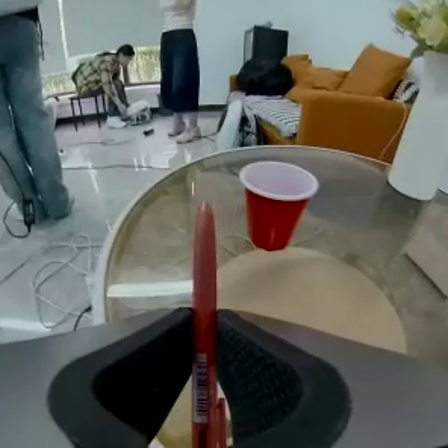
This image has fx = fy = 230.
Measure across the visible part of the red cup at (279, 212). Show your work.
Actual size ≈ 9.0 cm
Edges: (279, 162), (279, 248)
Size in pixels = 248 - 162 = 86 px
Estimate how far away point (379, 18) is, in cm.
93.4
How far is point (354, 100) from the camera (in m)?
0.809
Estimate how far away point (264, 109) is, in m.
1.359
